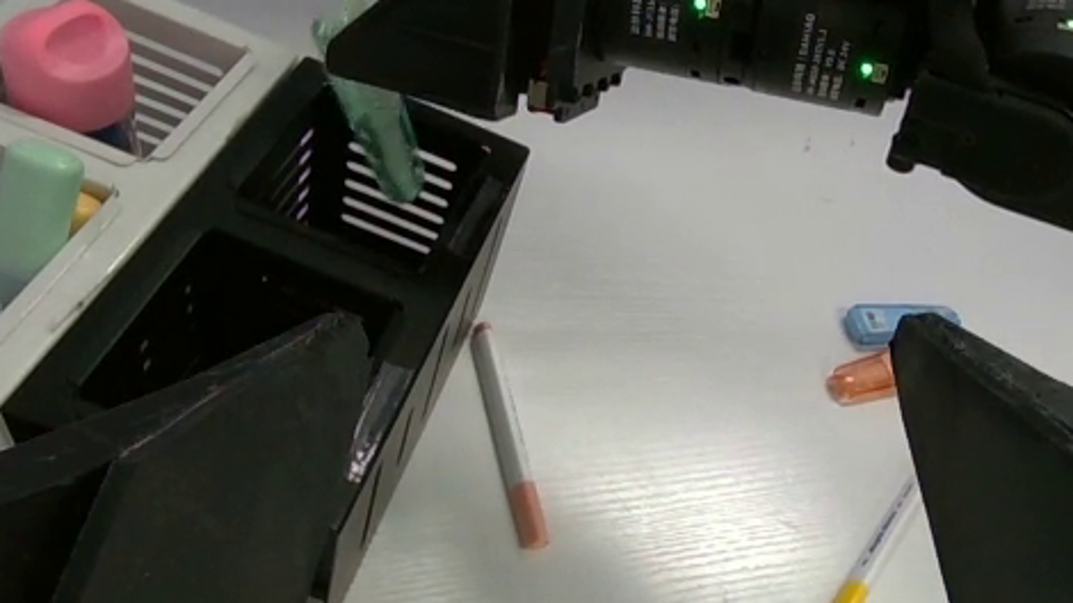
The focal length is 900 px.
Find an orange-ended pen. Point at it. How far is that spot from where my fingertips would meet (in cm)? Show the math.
Where the fingertips would meet: pixel (626, 330), depth ≈ 14.9 cm
Orange-ended pen: pixel (526, 505), depth ≈ 42.2 cm
Ahead = object depth - fingertip depth = 42.2 - 14.9 = 27.3 cm
Right of the fingertips ≈ -5.8 cm
Down from the fingertips ≈ 11.3 cm
Distance = √(ahead² + right² + down²) = √(27.3² + (-5.8)² + 11.3²) = 30.1 cm
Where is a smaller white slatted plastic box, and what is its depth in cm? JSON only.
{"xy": [202, 71], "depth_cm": 39.1}
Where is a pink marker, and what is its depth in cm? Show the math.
Pixel: (65, 53)
Edges: (61, 3), (70, 129)
Size in pixels = √((70 - 61)² + (129 - 3)²) = 126 px
Real size ≈ 4.6 cm
Distance = focal length × real size / size in pixels = 900 × 4.6 / 126 = 32.9 cm
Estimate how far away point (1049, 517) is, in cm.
9.3
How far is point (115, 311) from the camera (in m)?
0.289
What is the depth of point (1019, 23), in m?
0.271
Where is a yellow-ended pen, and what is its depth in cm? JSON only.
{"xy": [861, 579], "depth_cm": 45.4}
